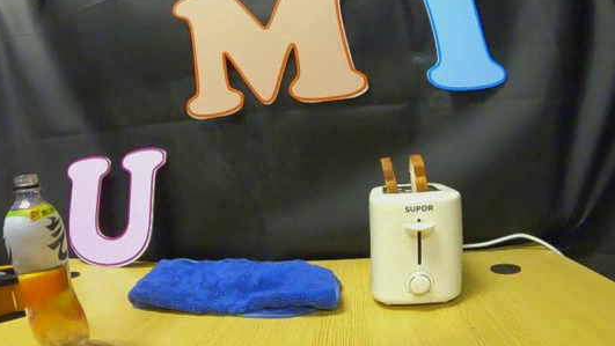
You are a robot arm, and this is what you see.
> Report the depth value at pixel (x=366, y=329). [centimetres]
It's 41.6 centimetres away.
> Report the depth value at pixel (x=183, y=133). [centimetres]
It's 80.0 centimetres away.
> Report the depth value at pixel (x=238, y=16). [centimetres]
It's 74.9 centimetres away.
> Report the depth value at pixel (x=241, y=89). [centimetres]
It's 77.0 centimetres away.
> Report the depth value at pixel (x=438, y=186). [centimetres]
It's 58.2 centimetres away.
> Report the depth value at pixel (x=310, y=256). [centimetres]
It's 79.5 centimetres away.
